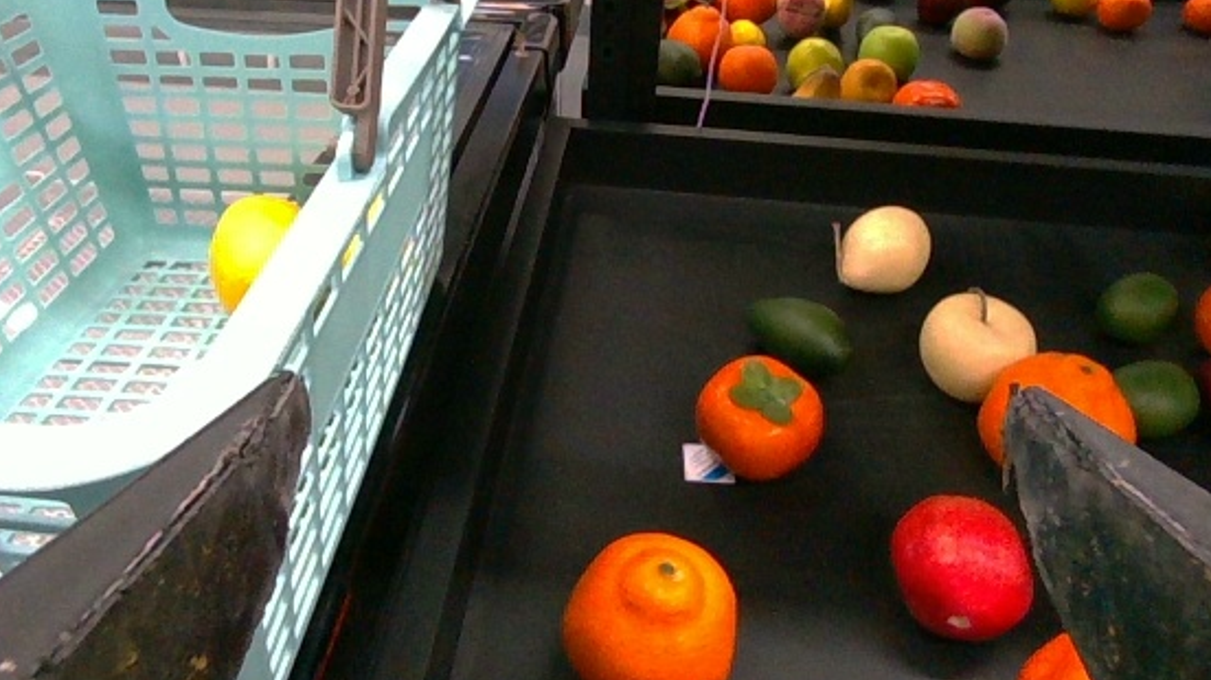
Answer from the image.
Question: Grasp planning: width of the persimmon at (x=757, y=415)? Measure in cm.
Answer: Approx. 8.5 centimetres

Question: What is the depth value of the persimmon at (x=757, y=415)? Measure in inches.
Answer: Approx. 23.2 inches

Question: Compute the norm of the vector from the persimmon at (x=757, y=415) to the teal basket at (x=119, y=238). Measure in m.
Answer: Approx. 0.427 metres

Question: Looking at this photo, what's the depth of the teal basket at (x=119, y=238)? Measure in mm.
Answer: Approx. 541 millimetres

